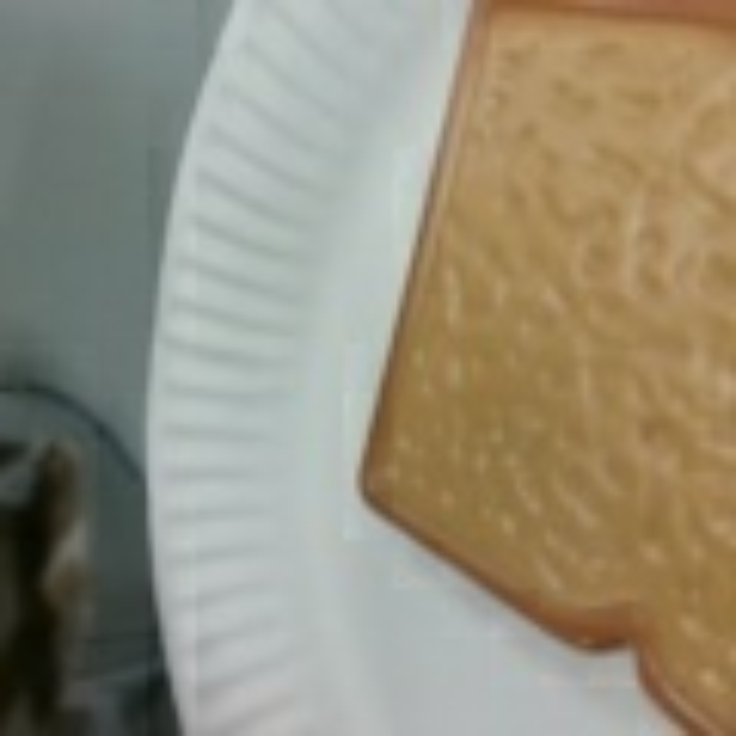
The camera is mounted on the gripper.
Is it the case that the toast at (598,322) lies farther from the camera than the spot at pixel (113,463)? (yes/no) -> No
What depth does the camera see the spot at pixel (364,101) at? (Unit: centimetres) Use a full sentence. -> Looking through the camera, the spot at pixel (364,101) is about 16.5 cm away.
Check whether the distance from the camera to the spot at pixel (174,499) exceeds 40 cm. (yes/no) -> No
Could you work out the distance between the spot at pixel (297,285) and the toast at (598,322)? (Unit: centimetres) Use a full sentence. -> The estimated distance from the toast at (598,322) to the spot at pixel (297,285) is 8.0 cm.
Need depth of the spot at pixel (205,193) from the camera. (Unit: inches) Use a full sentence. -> The z-distance from the camera to the spot at pixel (205,193) is 7.4 in.
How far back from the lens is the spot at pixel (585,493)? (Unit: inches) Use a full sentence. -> From where the picture was taken, the spot at pixel (585,493) is about 4.8 in away.
